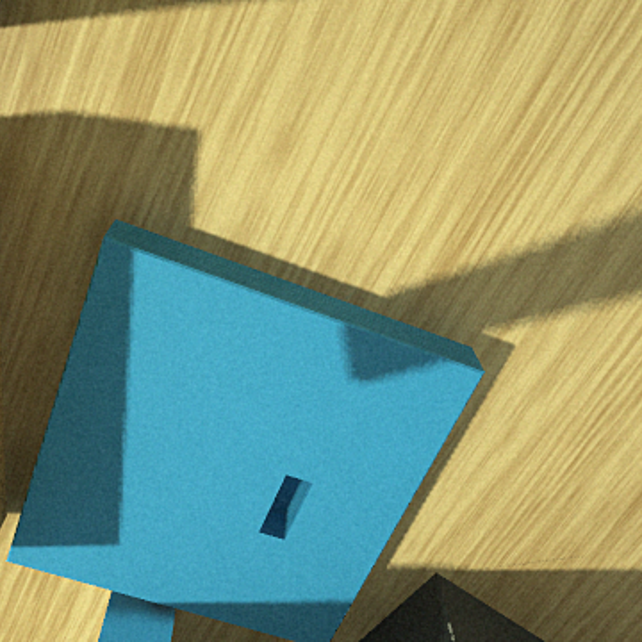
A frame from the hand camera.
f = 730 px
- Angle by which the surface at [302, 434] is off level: 0°
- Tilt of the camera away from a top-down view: 25°
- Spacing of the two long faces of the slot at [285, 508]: 7 millimetres
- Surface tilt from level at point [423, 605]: 90°
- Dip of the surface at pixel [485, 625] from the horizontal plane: 90°
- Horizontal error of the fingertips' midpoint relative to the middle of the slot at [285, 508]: 40 millimetres
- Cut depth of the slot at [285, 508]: 10 millimetres
